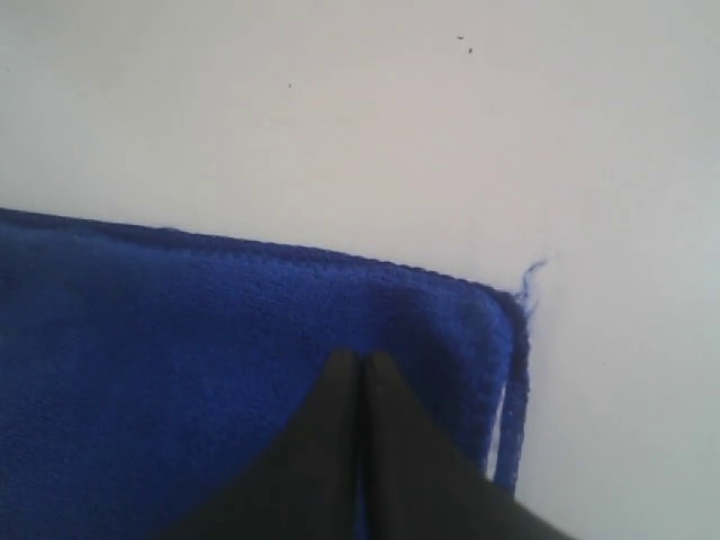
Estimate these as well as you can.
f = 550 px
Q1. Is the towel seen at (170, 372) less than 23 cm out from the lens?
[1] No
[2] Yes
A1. 2

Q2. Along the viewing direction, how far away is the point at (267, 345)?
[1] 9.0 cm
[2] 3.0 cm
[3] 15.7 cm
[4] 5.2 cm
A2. 3

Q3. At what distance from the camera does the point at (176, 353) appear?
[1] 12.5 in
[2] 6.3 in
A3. 2

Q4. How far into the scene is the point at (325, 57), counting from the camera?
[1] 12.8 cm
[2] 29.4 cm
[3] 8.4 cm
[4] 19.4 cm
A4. 4

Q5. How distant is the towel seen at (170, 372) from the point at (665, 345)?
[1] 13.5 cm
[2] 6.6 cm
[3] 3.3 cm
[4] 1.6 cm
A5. 1

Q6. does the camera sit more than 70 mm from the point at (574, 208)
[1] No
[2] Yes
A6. 2

